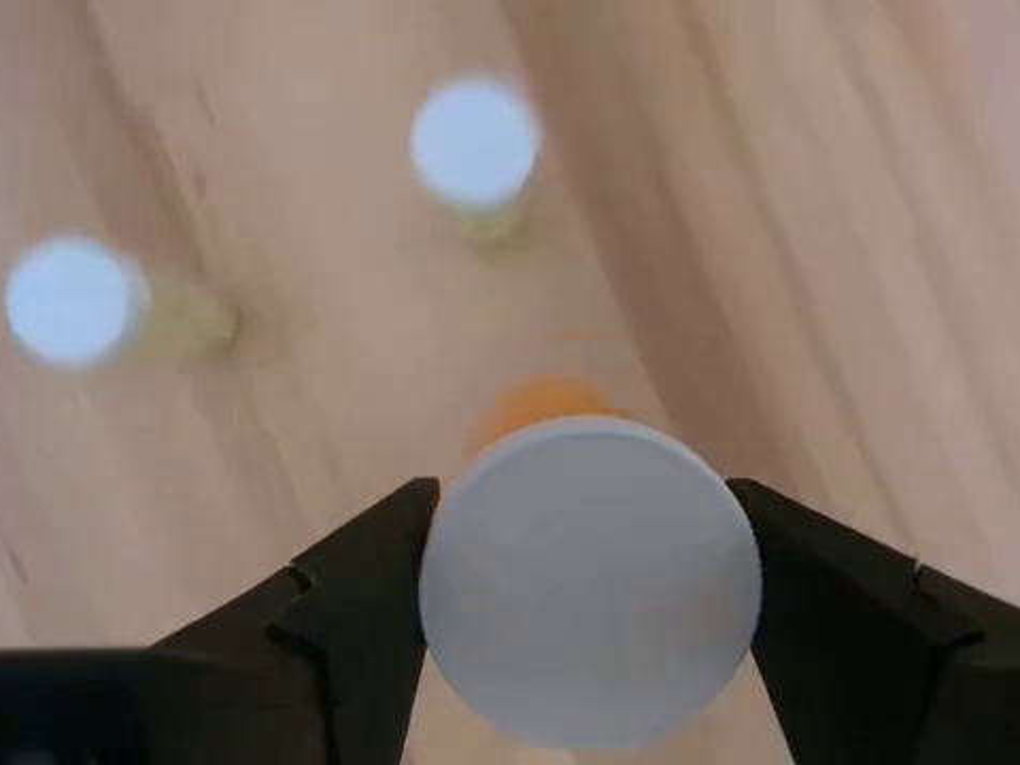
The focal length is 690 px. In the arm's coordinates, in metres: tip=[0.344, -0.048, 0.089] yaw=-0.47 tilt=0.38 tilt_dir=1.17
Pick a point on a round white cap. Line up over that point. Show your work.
Round white cap: at (77, 298)
Spot straight below the gripper: (596, 503)
Gap right in the image ≈ -0.104 m
Gap up in the image ≈ 0.036 m
Image right, in the arm's axes = (cos(yaw), sin(yaw)) = (cos(-0.47), sin(-0.47)) = (0.892, -0.453)
Image up, in the arm's axes = (-sin(yaw), cos(yaw)) = (0.453, 0.892)
Move = gap right · image right + gap up · image up = -0.104 · (0.892, -0.453) + 0.036 · (0.453, 0.892) = (-0.076, 0.079) m
New position = tip + move = (0.344, -0.048) + (-0.076, 0.079) = (0.268, 0.031) m
Length of the move = √((-0.076)² + 0.079²) = 0.110 m
Lined up already (within 0.02 m)? 0.110 ≥ 0.02, so no
